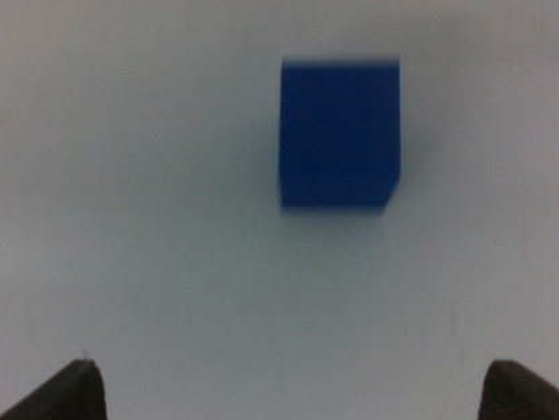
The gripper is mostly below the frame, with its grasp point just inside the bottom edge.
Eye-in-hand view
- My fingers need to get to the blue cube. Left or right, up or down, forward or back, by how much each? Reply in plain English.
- 0.028 m right, 0.029 m up and 0.153 m forward in the gripper frame.
